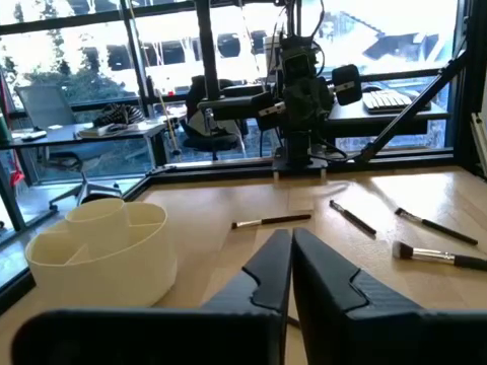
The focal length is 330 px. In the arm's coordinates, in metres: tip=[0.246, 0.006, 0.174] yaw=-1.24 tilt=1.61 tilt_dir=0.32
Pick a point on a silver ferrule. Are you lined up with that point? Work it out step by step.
Silver ferrule: pixel (426, 254)
Where the gripper would land if lowered straight down: below the image
Gap right in the image ≈ 0.180 m
Gap up in the image ≈ 0.261 m
Image right, in the arm's axes = (cos(yaw), sin(yaw)) = (cos(-1.24), sin(-1.24)) = (0.325, -0.946)
Image up, in the arm's axes = (-sin(yaw), cos(yaw)) = (0.946, 0.325)
Move = gap right × image right + gap up × image up = 0.180 × (0.325, -0.946) + 0.261 × (0.946, 0.325) = (0.305, -0.085) m
Target = tip + move = (0.246, 0.006) + (0.305, -0.085) = (0.551, -0.079) m
Length of the move = √(0.305² + (-0.085)²) = 0.317 m
Lined up (within 0.02 m)? 0.317 ≥ 0.02, so no
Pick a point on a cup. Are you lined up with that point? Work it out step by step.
Cup: pixel (97, 221)
Where the gripper would land if lowered straight down: below the image
Gap right in the image ≈ -0.191 m
Gap up in the image ≈ 0.221 m
Image right, in the arm's axes = (cos(yaw), sin(yaw)) = (cos(-1.24), sin(-1.24)) = (0.325, -0.946)
Image up, in the arm's axes = (-sin(yaw), cos(yaw)) = (0.946, 0.325)
Move = gap right × image right + gap up × image up = -0.191 × (0.325, -0.946) + 0.221 × (0.946, 0.325) = (0.147, 0.253) m
Target = tip + move = (0.246, 0.006) + (0.147, 0.253) = (0.393, 0.259) m
Length of the move = √(0.147² + 0.253²) = 0.293 m
Lined up (within 0.02 m)? 0.293 ≥ 0.02, so no
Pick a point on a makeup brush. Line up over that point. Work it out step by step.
Makeup brush: pixel (404, 251)
Where the gripper would land if lowered straight down: below the image
Gap right in the image ≈ 0.156 m
Gap up in the image ≈ 0.271 m
Image right, in the arm's axes = (cos(yaw), sin(yaw)) = (cos(-1.24), sin(-1.24)) = (0.325, -0.946)
Image up, in the arm's axes = (-sin(yaw), cos(yaw)) = (0.946, 0.325)
Move = gap right × image right + gap up × image up = 0.156 × (0.325, -0.946) + 0.271 × (0.946, 0.325) = (0.307, -0.060) m
Target = tip + move = (0.246, 0.006) + (0.307, -0.060) = (0.553, -0.054) m
Length of the move = √(0.307² + (-0.060)²) = 0.313 m
Lined up before moving (within 0.02 m)? 0.313 ≥ 0.02, so no
